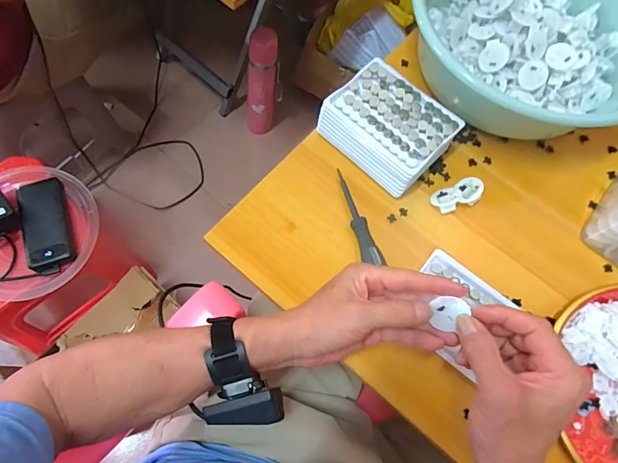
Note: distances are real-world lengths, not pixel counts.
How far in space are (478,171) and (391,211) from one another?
0.394ft

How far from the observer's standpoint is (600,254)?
47.4 cm

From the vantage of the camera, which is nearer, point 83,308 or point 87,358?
point 87,358

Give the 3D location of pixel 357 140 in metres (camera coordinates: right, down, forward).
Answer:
(0.050, -0.098, 0.444)

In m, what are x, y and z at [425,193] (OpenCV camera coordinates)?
(0.133, -0.042, 0.475)

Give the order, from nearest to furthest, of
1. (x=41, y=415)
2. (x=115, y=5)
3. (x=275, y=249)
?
(x=41, y=415) < (x=275, y=249) < (x=115, y=5)

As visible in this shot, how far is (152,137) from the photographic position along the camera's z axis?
37.48 inches

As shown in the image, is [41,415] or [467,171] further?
[467,171]

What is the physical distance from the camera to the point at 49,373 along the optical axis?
0.287m

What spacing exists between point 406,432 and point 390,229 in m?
0.263

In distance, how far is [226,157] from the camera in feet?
3.217

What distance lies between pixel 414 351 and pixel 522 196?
0.234 meters

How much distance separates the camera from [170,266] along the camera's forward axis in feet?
2.851

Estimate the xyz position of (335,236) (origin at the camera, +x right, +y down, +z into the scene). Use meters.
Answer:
(0.028, 0.007, 0.448)

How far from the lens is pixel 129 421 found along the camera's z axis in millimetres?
311

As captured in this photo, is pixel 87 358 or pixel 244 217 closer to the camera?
pixel 87 358

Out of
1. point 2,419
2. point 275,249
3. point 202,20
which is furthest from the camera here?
point 202,20

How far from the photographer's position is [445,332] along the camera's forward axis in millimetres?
333

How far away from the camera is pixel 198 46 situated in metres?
0.970

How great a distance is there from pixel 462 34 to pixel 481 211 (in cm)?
22.0

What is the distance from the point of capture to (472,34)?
0.518m

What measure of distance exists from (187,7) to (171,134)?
0.291 m

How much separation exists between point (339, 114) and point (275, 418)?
320mm
